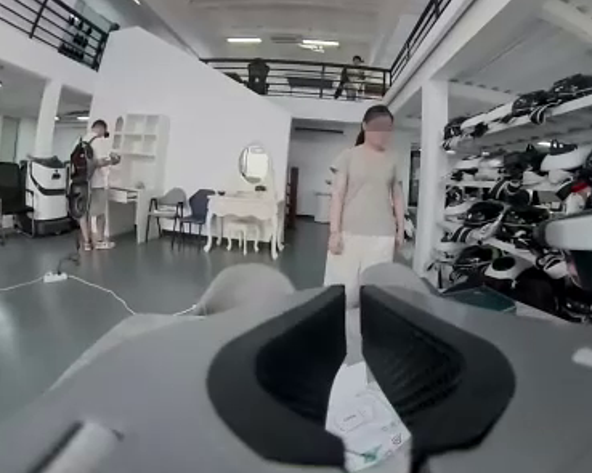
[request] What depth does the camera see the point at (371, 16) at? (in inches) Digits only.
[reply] 195.4
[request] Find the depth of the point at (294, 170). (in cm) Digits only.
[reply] 523.6
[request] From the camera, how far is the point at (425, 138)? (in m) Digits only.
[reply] 2.414
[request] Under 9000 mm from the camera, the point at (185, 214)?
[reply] Yes.
